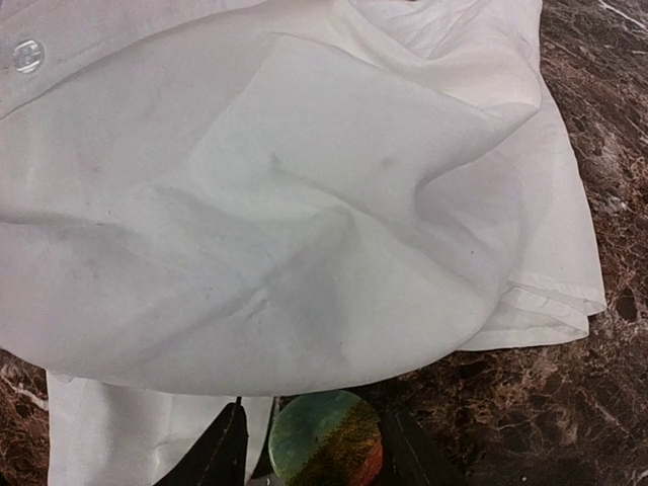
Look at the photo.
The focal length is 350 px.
Looking at this photo, would you say the surface at 297,94 is nearer to the camera than the surface at 372,179? Return a boolean.
False
For my depth test, please say which of the surface at 291,130 and the surface at 113,297 is the farther object.
The surface at 291,130
Find out if the surface at 178,96 is farther than 0.076 meters from the camera
Return a boolean.
True
Length of the straight line joining the surface at 372,179 and the surface at 30,95 (meters)?
0.112 meters
How far from the camera would you say the surface at 30,95 is (meters)?
0.080 meters
